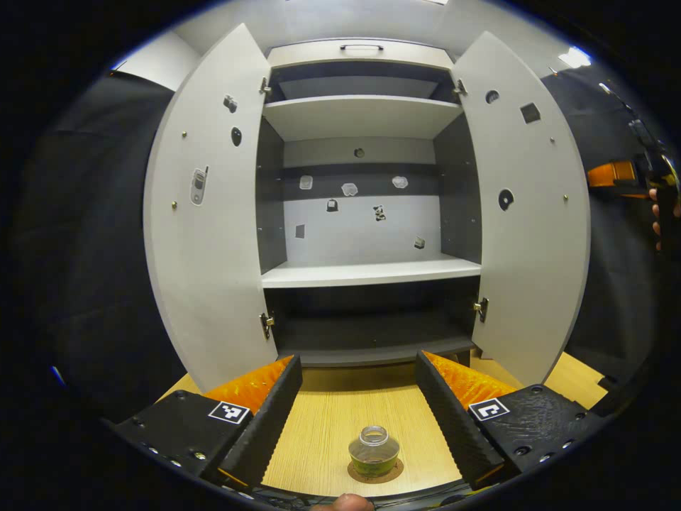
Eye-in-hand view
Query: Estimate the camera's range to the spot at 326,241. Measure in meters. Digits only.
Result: 0.707
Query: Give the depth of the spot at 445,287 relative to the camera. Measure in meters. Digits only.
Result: 0.604
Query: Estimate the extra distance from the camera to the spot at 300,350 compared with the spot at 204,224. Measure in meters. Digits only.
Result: 0.232
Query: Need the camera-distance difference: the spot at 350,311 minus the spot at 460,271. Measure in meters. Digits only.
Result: 0.277
